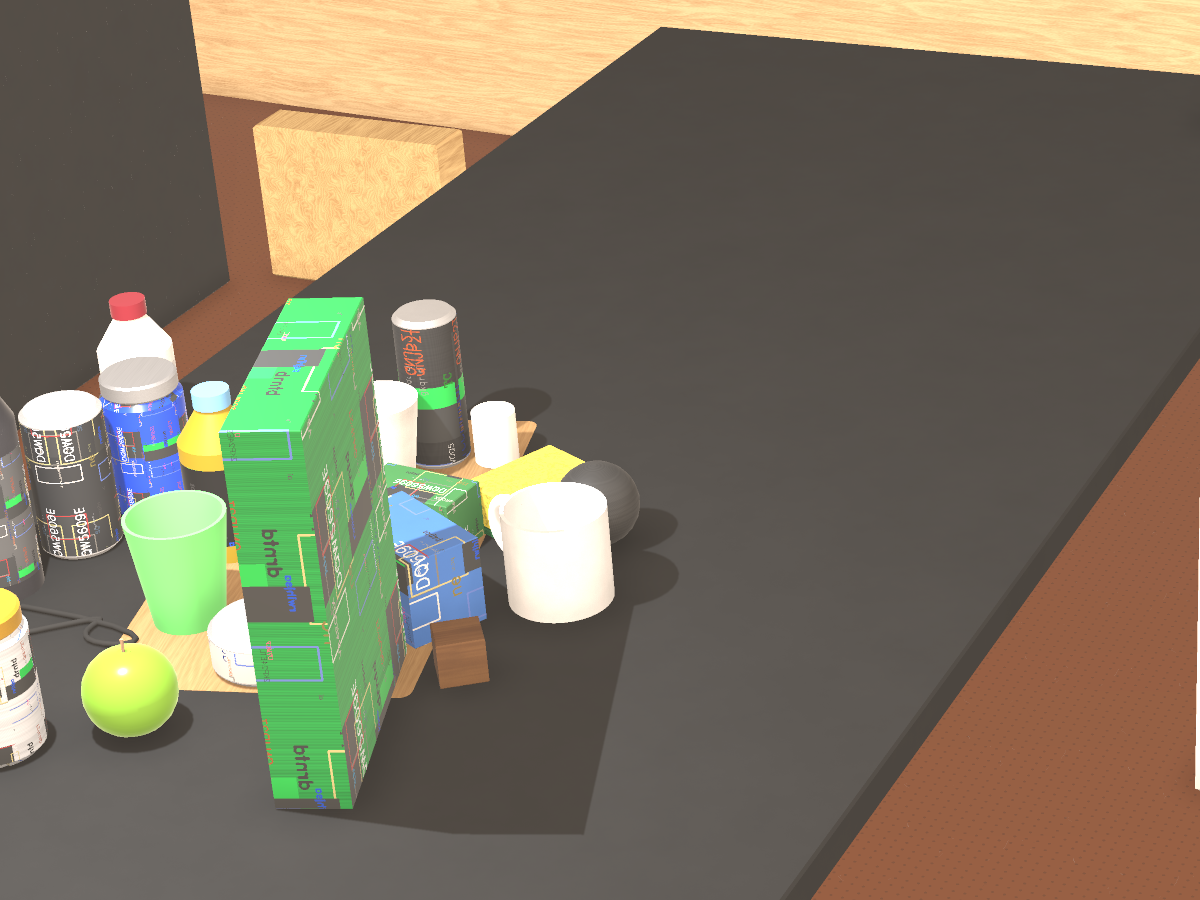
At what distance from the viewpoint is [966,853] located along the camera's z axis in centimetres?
327.2

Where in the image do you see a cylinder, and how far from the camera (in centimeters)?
[494, 433], 241.8 centimeters

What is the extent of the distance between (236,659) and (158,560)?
107 millimetres

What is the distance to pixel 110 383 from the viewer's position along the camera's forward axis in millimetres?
2349

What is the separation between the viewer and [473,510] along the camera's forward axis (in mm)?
2310

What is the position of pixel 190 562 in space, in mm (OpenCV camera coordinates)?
(-305, 84, 2190)

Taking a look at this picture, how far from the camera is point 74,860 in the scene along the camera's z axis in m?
1.966

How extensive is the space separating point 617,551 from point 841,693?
0.916 feet

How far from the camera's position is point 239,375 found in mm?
2637

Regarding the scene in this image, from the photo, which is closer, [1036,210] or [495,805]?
[495,805]

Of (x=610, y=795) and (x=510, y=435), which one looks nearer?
(x=610, y=795)

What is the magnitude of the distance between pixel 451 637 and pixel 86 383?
2.560 meters

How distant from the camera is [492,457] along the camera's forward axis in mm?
2428

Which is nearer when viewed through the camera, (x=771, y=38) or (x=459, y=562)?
(x=459, y=562)

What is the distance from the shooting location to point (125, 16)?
452.5 cm

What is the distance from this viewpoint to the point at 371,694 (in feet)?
6.745

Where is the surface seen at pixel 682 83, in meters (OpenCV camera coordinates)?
(0.091, -0.402, 3.231)

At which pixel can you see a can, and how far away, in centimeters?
[433, 380], 240.0 centimeters

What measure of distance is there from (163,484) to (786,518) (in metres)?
0.503
